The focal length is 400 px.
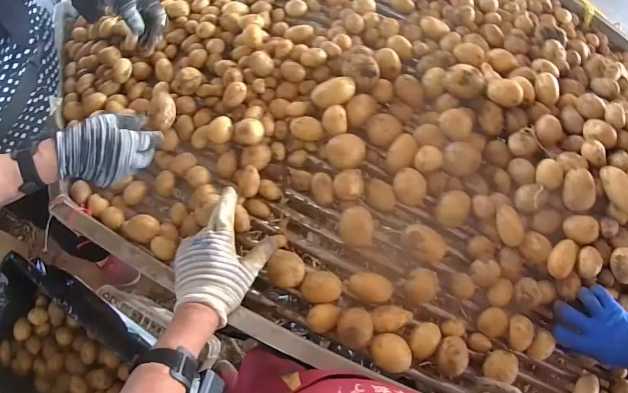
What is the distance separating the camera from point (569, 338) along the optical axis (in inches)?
17.62

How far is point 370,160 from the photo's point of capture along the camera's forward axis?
0.599 meters

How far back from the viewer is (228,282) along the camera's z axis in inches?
17.50

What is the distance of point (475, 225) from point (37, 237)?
4.737 ft

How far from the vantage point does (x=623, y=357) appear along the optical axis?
39.1 cm

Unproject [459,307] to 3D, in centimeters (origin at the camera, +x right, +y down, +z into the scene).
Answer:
(20.8, 15.6, 52.0)

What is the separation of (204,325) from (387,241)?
0.931 feet

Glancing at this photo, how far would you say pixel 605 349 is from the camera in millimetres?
409

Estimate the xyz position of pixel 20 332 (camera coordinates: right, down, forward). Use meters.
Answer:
(-0.619, 0.232, 0.608)

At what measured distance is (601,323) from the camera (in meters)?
0.413

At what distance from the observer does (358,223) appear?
1.745 feet

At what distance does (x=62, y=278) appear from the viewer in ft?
2.242

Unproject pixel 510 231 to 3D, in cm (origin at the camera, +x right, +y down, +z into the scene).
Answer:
(27.7, 4.3, 50.8)

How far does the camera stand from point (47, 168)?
15.62 inches
